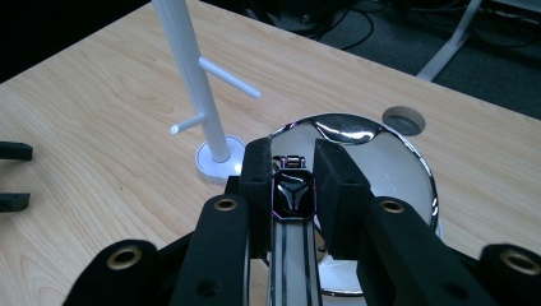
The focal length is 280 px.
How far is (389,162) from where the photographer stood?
203 millimetres

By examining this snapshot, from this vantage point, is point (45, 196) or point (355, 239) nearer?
point (355, 239)

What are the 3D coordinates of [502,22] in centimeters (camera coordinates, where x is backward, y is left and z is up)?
(-154.6, -130.1, 73.2)

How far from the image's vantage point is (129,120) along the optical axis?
37.6 centimetres

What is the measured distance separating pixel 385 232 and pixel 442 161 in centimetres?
28.7

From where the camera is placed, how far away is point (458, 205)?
0.269 metres

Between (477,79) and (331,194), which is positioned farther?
(477,79)

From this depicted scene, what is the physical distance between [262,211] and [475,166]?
12.07 inches

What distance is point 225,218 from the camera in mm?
67

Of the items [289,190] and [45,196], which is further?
[45,196]

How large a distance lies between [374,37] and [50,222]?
167.7cm

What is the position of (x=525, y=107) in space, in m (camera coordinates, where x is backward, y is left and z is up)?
(-1.193, -1.104, 0.195)

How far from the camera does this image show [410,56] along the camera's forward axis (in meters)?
1.439

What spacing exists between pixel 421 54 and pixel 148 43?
1.431m

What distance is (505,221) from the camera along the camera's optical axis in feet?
0.842

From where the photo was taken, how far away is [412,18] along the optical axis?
1.639m

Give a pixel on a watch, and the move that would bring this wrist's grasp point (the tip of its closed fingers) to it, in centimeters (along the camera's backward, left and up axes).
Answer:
(294, 196), offset (1.7, 0.1, -0.9)

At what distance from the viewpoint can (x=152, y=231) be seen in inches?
10.98
